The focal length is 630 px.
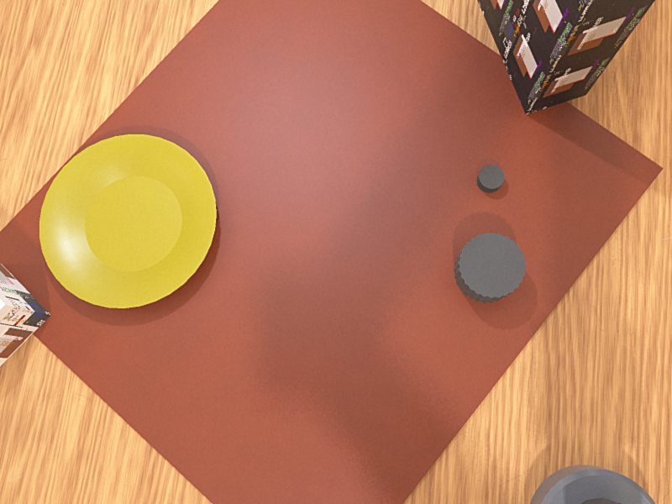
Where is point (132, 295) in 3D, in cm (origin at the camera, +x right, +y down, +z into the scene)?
(-17.3, 3.7, 53.4)

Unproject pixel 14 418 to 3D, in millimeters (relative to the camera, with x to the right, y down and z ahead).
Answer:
(-273, 142, 534)

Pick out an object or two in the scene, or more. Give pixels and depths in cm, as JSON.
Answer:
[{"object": "plate", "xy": [128, 221], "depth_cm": 56.0}, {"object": "cap", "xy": [490, 178], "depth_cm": 54.1}]

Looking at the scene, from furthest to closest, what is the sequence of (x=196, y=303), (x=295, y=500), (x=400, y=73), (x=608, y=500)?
(x=400, y=73)
(x=196, y=303)
(x=295, y=500)
(x=608, y=500)

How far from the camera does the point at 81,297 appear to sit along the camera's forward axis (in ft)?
1.745

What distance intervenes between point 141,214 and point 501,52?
357 mm

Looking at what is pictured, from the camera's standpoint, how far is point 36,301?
55.0 centimetres

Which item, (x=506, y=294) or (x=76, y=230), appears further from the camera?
(x=76, y=230)

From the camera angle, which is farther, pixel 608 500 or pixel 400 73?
pixel 400 73

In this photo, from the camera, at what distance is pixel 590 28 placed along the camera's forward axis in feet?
1.435

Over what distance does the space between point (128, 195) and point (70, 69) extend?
5.79 inches

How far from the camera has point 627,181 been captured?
0.546 meters

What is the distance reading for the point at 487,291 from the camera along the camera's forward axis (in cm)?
50.1

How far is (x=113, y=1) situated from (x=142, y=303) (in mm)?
307

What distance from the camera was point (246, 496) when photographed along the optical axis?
0.508 metres

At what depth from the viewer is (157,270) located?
0.544 metres

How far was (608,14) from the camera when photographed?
0.425 m

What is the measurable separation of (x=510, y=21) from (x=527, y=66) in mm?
43
